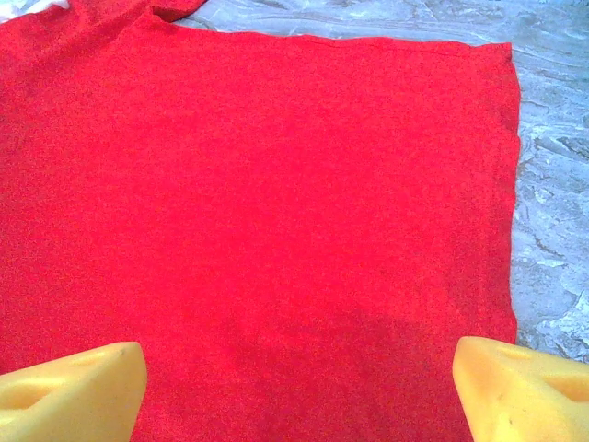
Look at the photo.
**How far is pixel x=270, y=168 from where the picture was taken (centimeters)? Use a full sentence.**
The camera is separated from pixel x=270, y=168 by 26.6 cm.

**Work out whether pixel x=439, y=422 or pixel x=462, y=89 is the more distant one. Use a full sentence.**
Comparing pixel x=439, y=422 with pixel x=462, y=89, the object at greater depth is pixel x=462, y=89.

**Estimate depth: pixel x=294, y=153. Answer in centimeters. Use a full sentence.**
The photo places pixel x=294, y=153 at a depth of 27.3 cm.

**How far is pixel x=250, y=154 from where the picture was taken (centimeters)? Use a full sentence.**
In this image, the depth of pixel x=250, y=154 is roughly 27.6 cm.

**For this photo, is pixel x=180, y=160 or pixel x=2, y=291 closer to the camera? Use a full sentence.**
Comparing how far pixel x=180, y=160 and pixel x=2, y=291 are from the camera, the nearer is pixel x=2, y=291.

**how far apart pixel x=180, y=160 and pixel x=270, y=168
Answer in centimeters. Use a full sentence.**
The straight-line distance between pixel x=180, y=160 and pixel x=270, y=168 is 7.1 cm.

